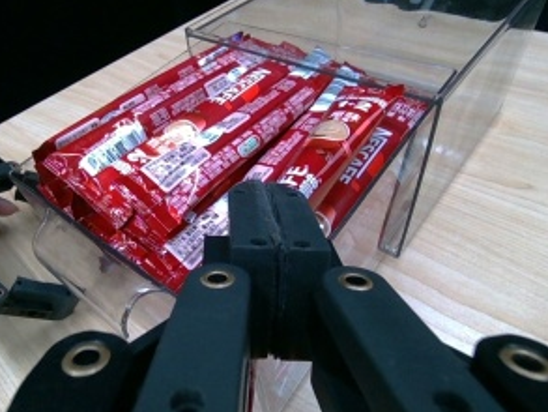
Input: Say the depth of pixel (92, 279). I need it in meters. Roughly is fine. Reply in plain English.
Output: From where the picture was taken, pixel (92, 279) is about 0.16 m away.
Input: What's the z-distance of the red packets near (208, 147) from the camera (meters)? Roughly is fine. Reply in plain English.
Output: The red packets near (208, 147) sits 0.16 m from the camera.
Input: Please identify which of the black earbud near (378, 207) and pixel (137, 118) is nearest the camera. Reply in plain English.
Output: I can't tell, because I don't see any black earbud.
